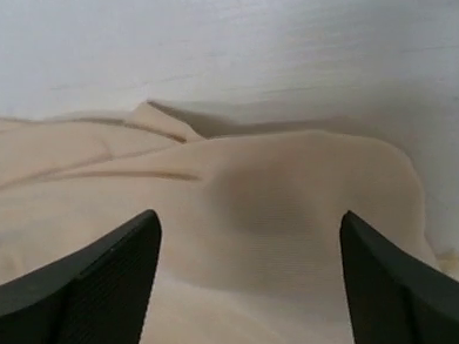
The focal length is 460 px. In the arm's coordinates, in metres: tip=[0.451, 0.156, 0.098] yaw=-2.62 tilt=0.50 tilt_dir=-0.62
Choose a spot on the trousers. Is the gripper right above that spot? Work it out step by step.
Trousers: at (34, 188)
Where the gripper would land: (288, 142)
Offset right in the image: about -0.141 m
Offset up in the image: about -0.041 m
Image right, in the arm's axes = (cos(yaw), sin(yaw)) = (cos(-2.62), sin(-2.62)) = (-0.867, -0.498)
Image up, in the arm's axes = (-sin(yaw), cos(yaw)) = (0.498, -0.867)
Move = offset right * image right + offset up * image up = -0.141 * (-0.867, -0.498) + (-0.041) * (0.498, -0.867) = (0.102, 0.106) m
Goal = tip + move = (0.451, 0.156) + (0.102, 0.106) = (0.553, 0.262) m
Distance to move = sqrt(0.102^2 + 0.106^2) = 0.147 m
Lined up (within 0.02 m)? 0.147 >= 0.02, so no
